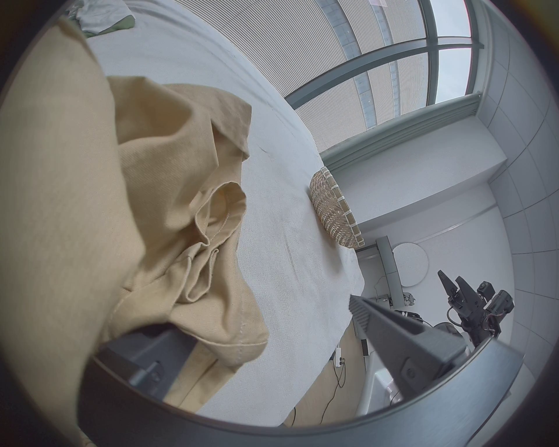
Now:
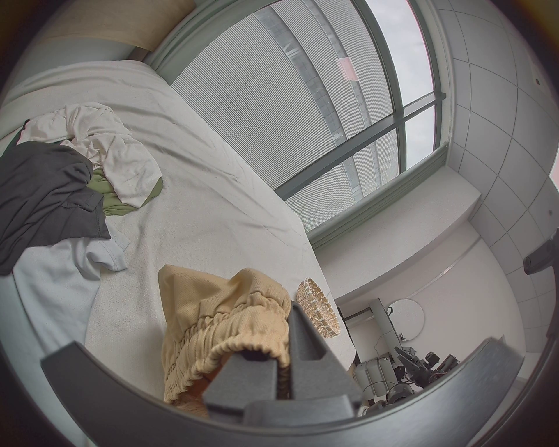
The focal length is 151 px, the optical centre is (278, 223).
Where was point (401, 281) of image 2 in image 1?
[412, 223]
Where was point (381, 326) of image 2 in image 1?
[385, 265]
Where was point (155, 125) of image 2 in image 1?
out of view
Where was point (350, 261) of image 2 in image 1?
[362, 190]
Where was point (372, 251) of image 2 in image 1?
[388, 183]
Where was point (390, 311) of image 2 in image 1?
[396, 252]
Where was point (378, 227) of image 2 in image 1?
[397, 158]
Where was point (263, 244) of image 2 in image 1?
[266, 116]
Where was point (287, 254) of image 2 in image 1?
[297, 146]
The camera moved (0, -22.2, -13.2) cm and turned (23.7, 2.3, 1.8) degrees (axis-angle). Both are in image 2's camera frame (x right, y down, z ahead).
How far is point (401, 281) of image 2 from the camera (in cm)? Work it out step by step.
In image 1: (412, 223)
Lens distortion: too large to triangulate
Depth: about 181.3 cm
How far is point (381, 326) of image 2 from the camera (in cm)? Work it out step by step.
In image 1: (385, 265)
Lens distortion: too large to triangulate
Depth: about 149.2 cm
